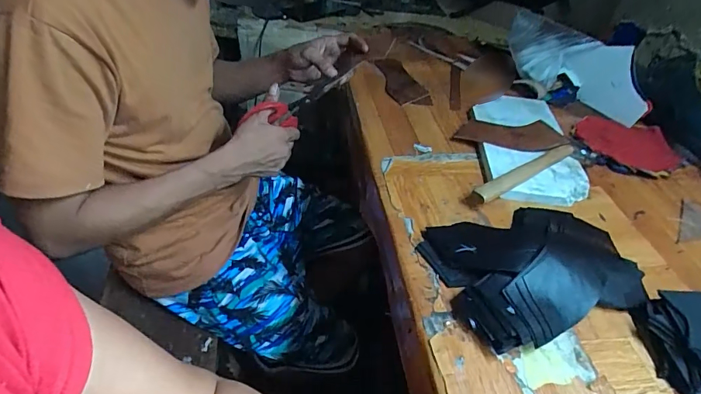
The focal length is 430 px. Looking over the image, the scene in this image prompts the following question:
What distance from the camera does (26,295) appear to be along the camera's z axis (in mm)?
211

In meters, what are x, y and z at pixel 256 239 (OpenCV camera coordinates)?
(-0.183, 0.082, 0.839)

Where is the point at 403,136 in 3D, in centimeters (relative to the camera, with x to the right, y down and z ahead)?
(10.1, -11.4, 81.9)

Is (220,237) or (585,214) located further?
(220,237)

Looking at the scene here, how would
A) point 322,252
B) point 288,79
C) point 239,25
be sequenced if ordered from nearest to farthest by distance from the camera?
point 288,79 → point 322,252 → point 239,25

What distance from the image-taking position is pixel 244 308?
71.5 centimetres

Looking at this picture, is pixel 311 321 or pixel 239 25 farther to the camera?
pixel 239 25

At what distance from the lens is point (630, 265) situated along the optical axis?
53.1 centimetres

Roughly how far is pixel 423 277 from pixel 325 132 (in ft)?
2.58

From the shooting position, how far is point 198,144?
706 mm

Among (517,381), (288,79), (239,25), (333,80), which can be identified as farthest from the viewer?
(239,25)

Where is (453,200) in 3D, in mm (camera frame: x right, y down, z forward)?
(144, 5, 605)

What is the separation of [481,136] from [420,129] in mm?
125

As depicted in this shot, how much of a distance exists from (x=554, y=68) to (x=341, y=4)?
2.295 feet

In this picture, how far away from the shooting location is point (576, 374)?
0.42m

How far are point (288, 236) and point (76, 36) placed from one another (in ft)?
1.70

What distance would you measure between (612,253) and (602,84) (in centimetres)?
47.3

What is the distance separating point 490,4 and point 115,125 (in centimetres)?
109.5

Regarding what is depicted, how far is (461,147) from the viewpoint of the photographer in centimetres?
71.4

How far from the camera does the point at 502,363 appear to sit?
0.43 m

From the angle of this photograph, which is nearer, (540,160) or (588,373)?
(588,373)

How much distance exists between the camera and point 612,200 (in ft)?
2.14

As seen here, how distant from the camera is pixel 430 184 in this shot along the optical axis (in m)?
0.64
